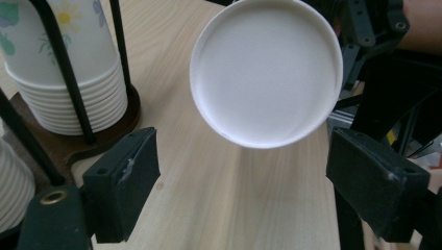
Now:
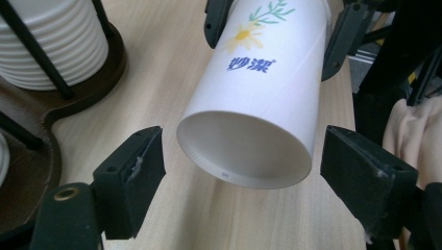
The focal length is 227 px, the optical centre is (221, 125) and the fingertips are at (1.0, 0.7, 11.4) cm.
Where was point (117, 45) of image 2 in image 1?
[135, 102]
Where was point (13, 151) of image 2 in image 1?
[38, 186]
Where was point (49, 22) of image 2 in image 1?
[92, 85]
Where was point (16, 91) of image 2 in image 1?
[47, 134]
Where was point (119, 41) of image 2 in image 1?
[136, 98]
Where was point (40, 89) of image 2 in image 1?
[68, 134]
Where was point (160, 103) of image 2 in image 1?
[166, 152]
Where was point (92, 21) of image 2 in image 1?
[120, 84]
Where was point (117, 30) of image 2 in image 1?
[135, 90]
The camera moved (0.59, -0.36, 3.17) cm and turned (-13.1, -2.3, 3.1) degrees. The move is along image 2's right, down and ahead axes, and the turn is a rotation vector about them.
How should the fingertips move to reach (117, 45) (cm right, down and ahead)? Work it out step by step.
Same point in image 1: (135, 102)
Lens distortion: small
With the camera's turn undone = (135, 102) rotated by (13.1, 2.3, -3.1) degrees = (139, 53)
Parallax in x = 139 − 117 = 22 px
Pixels from centre = 139 − 221 = -82 px
Depth = (focal length × move right − pixels from centre × move ahead) ÷ parallax = (227 × 0.59 − (-82) × 3.17) ÷ 22 = (133.93 − (-259.94)) ÷ 22 = 393.87 ÷ 22 = 17.9 cm
Right of the camera = (x − centre x) × depth ÷ focal length = (117 − 221) × 17.9 ÷ 227 = -8.2 cm
Down from the camera = (y − centre y) × depth ÷ focal length = (45 − 125) × 17.9 ÷ 227 = -6.3 cm
From the fingertips = (right, down, depth) − fingertips = (-8.2, -6.3, 17.9) − (1.0, 0.7, 11.4) = (-9.2, -7.0, 6.5) cm
Between the fingers? no
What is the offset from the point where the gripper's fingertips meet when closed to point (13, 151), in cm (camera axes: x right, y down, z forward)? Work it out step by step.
Same point in image 1: (38, 186)
Lens distortion: small
With the camera's turn undone = (38, 186) rotated by (13.1, 2.3, -3.1) degrees = (61, 141)
Parallax in x = 61 − 13 = 48 px
Pixels from centre = 61 − 221 = -160 px
Depth = (focal length × move right − pixels from centre × move ahead) ÷ parallax = (227 × 0.59 − (-160) × 3.17) ÷ 48 = (133.93 − (-507.2)) ÷ 48 = 641.13 ÷ 48 = 13.4 cm
Right of the camera = (x − centre x) × depth ÷ focal length = (13 − 221) × 13.4 ÷ 227 = -12.3 cm
Down from the camera = (y − centre y) × depth ÷ focal length = (151 − 125) × 13.4 ÷ 227 = 1.5 cm
From the fingertips = (right, down, depth) − fingertips = (-12.3, 1.5, 13.4) − (1.0, 0.7, 11.4) = (-13.3, 0.8, 2.0) cm
Between the fingers? no
